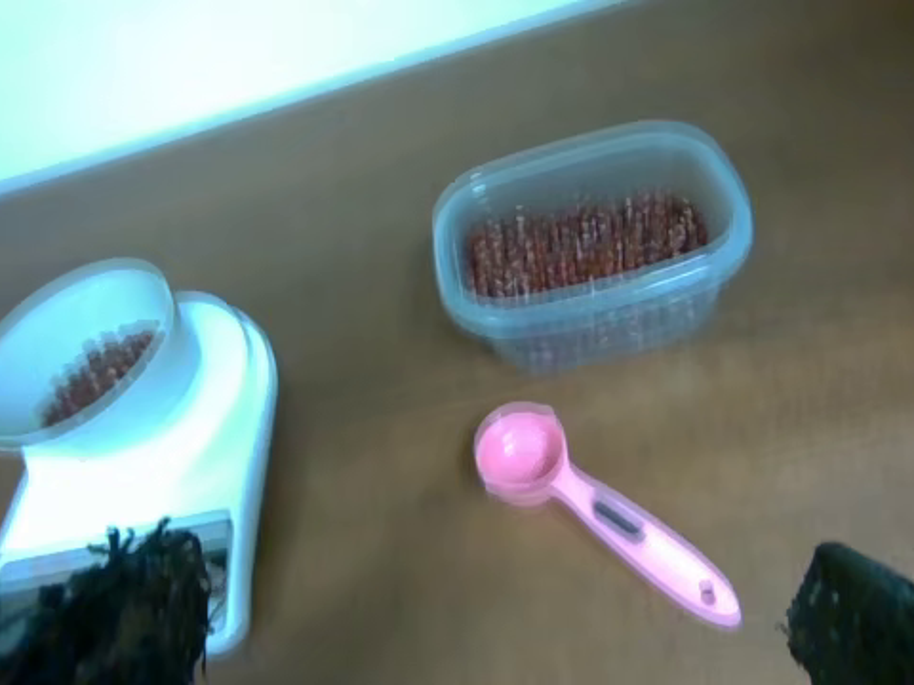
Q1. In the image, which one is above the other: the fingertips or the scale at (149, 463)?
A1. the scale at (149, 463)

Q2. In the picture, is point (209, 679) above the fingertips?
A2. no

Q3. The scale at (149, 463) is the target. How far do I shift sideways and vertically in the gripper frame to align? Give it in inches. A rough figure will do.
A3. left by 8 and down by 5

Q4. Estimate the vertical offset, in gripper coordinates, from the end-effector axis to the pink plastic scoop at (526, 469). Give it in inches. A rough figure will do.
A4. down by 5

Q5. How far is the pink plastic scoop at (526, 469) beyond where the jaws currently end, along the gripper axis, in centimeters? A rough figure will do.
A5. 19

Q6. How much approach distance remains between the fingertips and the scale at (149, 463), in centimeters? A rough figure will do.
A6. 21

